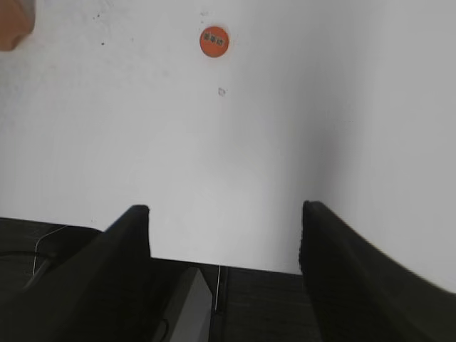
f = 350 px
From the jaws, how far left or right is the bottle?
That's 19.9 centimetres to the left.
If the hand keeps moving straight where it points, how far until the fingertips are level with the bottle?
Still 27.7 centimetres.
In the gripper's camera frame: up or down to point at the bottle?
Go up to aim at the bottle.
